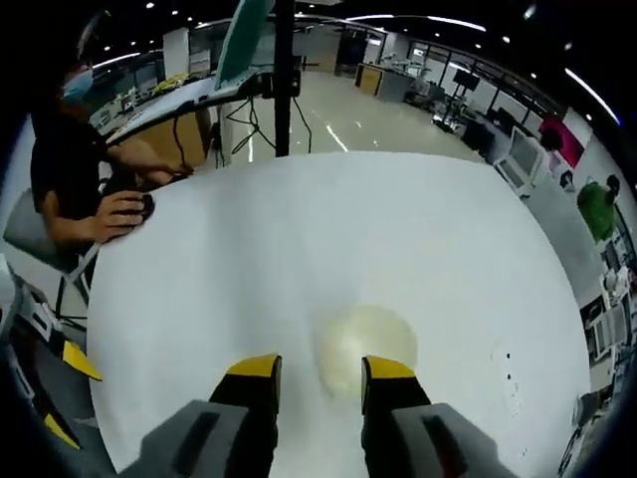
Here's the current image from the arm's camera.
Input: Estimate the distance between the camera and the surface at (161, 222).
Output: 26.4 cm
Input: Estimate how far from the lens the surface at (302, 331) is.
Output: 20.8 cm
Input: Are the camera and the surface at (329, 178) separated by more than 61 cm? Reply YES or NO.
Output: NO
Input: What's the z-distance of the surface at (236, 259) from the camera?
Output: 24.5 cm
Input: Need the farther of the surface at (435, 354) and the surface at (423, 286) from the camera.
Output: the surface at (423, 286)
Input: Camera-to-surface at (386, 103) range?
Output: 306.9 cm
